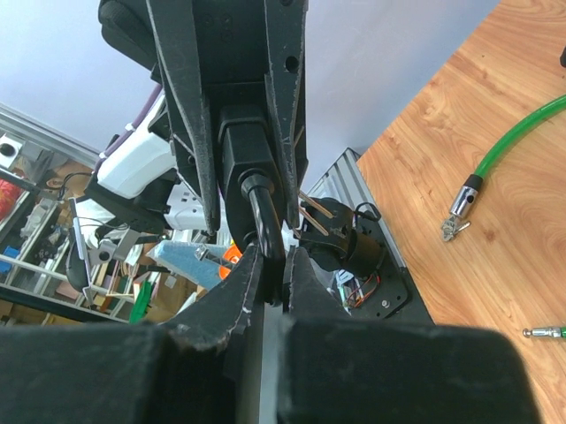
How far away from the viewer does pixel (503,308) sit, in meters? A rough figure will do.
0.40 meters from the camera.
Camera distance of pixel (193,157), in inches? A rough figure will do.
The depth is 9 inches.
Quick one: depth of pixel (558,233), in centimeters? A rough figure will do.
About 38 centimeters from the camera.
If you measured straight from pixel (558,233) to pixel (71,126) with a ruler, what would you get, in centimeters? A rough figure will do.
roughly 80 centimeters
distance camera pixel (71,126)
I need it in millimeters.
Looks like 734 millimeters.
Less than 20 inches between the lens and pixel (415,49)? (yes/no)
no
